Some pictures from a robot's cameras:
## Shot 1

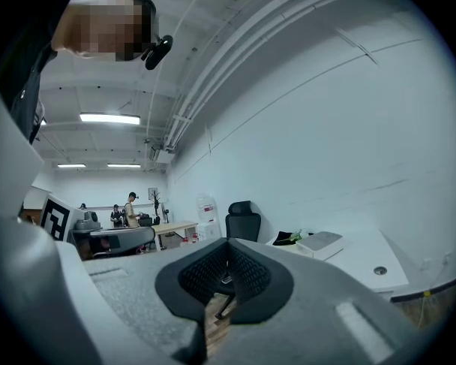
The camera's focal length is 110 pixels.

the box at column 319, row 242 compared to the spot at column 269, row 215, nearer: the box at column 319, row 242
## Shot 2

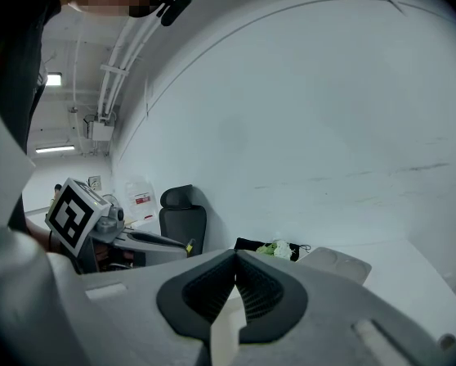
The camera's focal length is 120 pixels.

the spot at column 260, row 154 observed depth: 573 millimetres
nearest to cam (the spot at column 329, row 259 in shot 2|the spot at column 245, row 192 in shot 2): the spot at column 329, row 259 in shot 2
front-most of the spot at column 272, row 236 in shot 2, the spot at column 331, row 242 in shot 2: the spot at column 331, row 242 in shot 2
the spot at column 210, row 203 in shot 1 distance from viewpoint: 1937 millimetres
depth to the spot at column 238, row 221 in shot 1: 1360 millimetres
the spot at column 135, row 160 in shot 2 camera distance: 1715 millimetres
